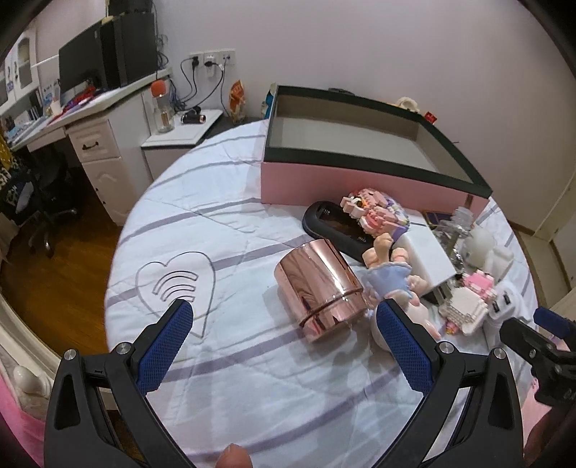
> width of the rose-gold can? (Unit: centimetres)
4.4
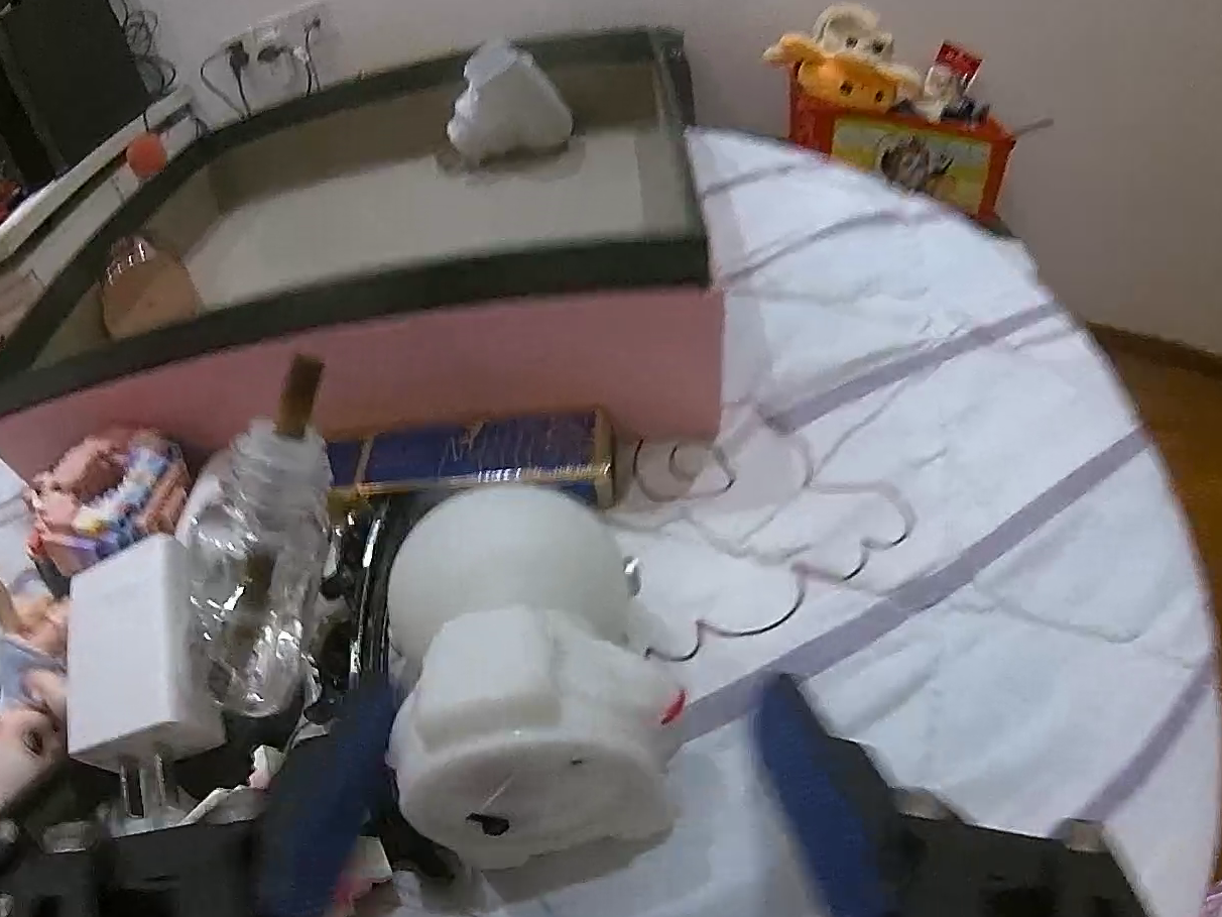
> width of the white figurine near (532, 737)? (Unit: centimetres)
3.9
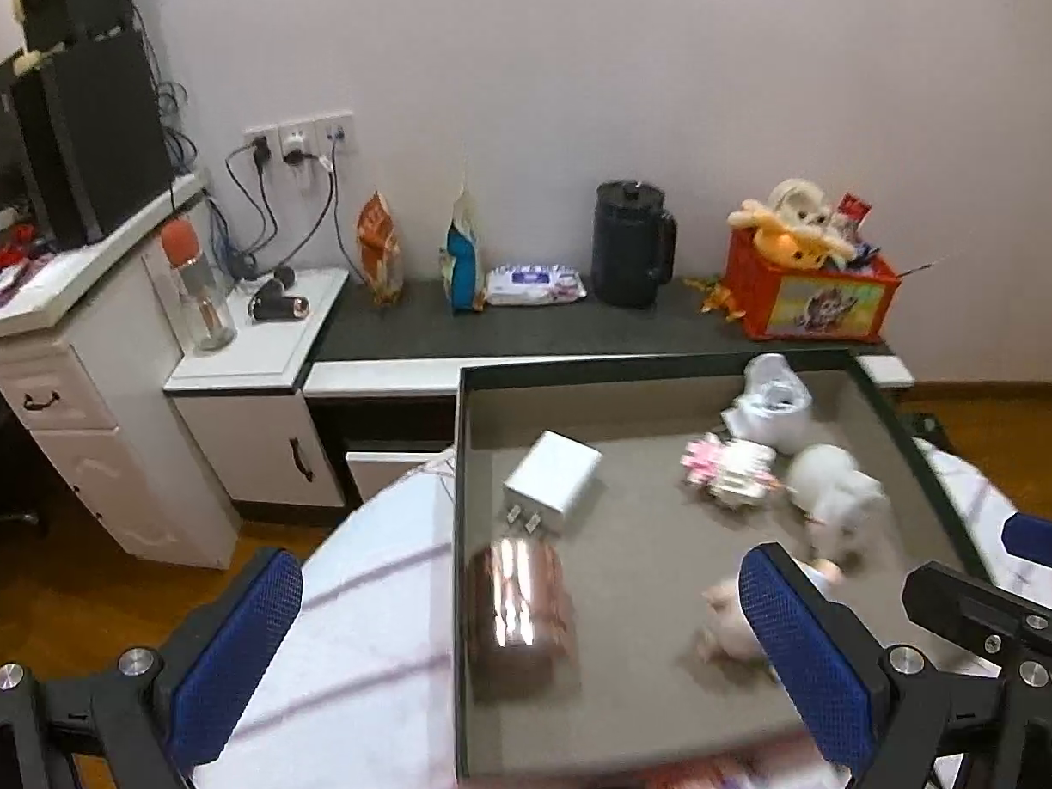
> width of the small white box? (Unit: centimetres)
4.1
